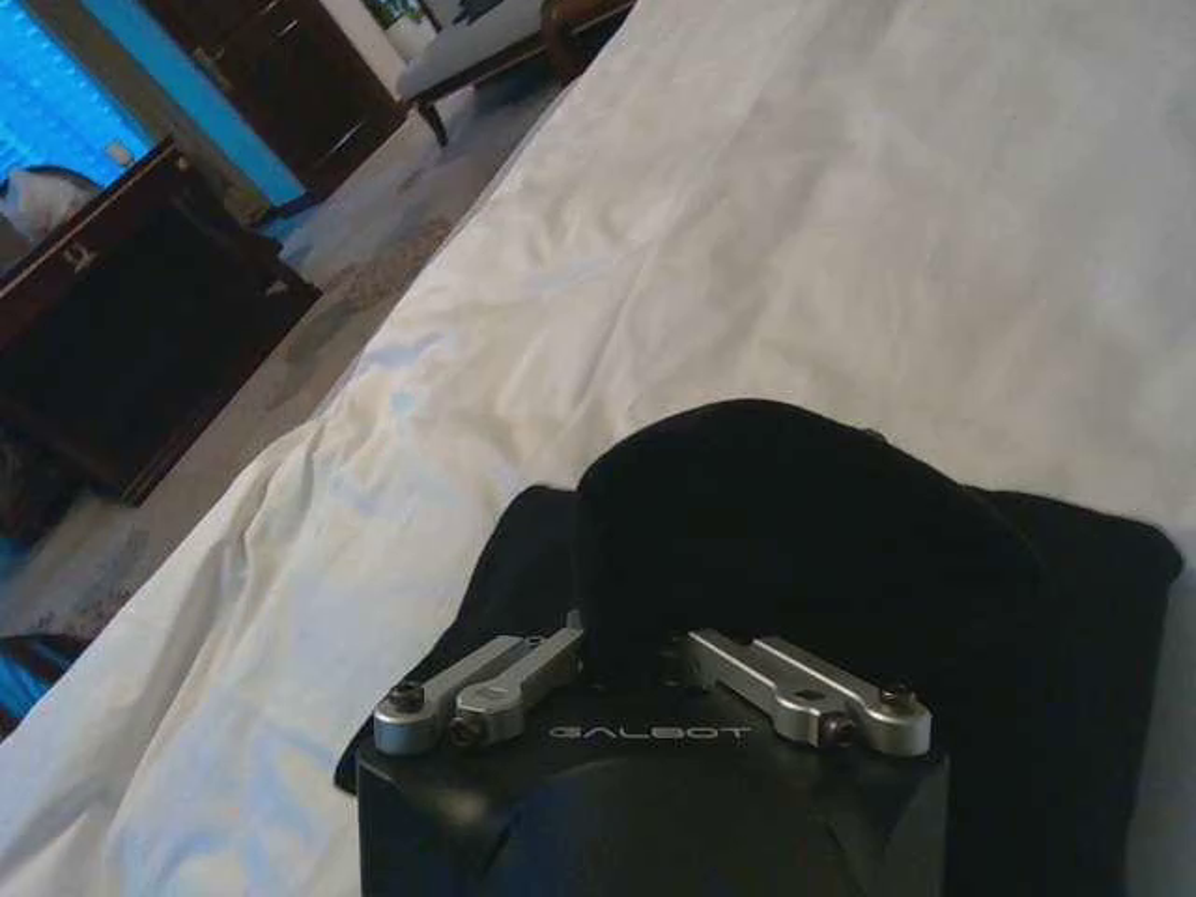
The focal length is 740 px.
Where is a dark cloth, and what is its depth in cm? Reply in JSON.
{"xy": [1056, 690], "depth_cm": 21.0}
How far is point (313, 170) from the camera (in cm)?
451.8
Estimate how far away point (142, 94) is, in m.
4.060
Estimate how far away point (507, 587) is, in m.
0.346
